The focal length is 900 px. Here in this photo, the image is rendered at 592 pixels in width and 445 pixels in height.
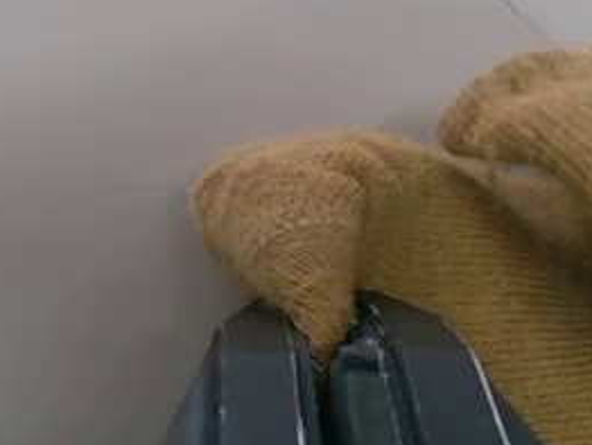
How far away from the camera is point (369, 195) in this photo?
0.104 m

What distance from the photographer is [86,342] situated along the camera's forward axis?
10.0 cm

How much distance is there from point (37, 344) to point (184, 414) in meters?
0.033

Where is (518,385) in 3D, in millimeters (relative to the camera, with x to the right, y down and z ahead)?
(25, 18, 101)

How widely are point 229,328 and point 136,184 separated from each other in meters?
0.038

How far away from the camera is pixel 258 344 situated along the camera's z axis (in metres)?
0.079

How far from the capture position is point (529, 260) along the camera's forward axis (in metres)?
0.105

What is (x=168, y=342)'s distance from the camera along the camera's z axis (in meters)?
0.103

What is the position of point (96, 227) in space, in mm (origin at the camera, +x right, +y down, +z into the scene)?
(-25, 1, 109)

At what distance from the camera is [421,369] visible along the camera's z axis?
7.3 cm

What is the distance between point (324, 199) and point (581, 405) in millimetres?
37

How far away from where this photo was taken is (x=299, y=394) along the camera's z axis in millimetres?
71

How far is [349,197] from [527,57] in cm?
5.1

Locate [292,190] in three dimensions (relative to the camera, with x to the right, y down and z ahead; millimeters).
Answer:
(0, -3, 94)

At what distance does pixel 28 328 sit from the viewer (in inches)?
3.87

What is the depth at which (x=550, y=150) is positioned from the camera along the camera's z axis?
3.92 inches

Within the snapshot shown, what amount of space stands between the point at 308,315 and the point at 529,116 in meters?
0.037
